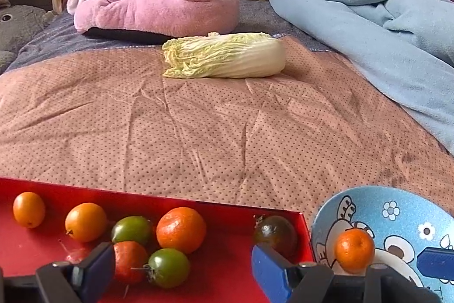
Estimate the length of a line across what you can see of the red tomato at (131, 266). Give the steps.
Physical size ≈ 3.1 cm
Endpoints: (130, 241), (132, 282)
Size in pixels = √((132 − 130)² + (282 − 241)²) = 41 px
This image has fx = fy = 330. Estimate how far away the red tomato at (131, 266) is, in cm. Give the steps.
Distance = focal length × physical size ÷ size in pixels = 330 × 3.1 ÷ 41 = 25.0 cm
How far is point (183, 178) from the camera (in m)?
0.347
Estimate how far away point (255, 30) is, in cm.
76.2
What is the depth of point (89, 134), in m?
0.399
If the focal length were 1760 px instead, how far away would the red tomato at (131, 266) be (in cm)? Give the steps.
Distance = focal length × physical size ÷ size in pixels = 1760 × 3.1 ÷ 41 = 133.1 cm
